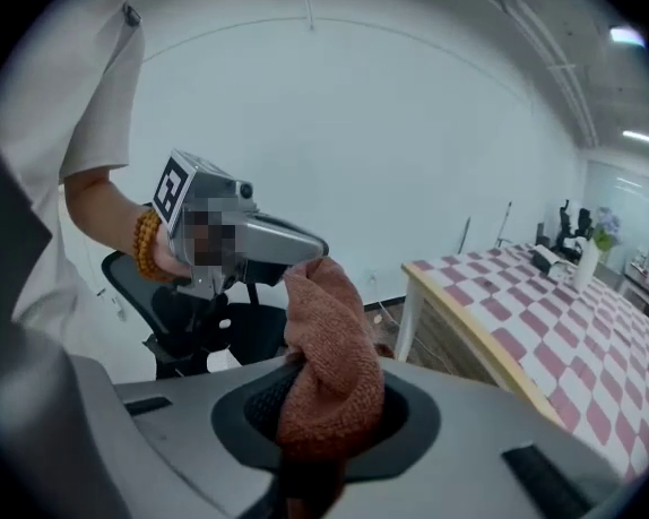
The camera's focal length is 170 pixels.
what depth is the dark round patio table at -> I don't see any dark round patio table in this image.
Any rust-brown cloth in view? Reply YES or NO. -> YES
